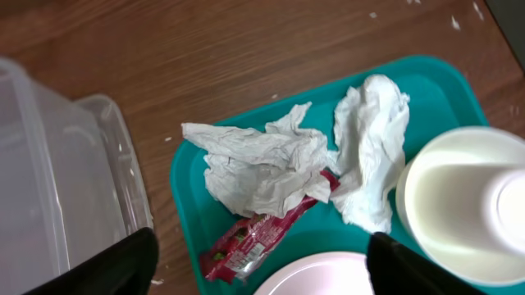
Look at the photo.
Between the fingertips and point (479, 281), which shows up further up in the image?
The fingertips.

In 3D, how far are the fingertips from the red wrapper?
About 13.5 cm.

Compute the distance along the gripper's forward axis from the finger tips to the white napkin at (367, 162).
About 12.6 cm.

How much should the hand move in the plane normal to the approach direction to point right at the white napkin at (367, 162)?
8.8 cm right, then 3.8 cm down.

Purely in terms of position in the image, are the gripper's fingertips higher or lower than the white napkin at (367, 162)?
Lower.

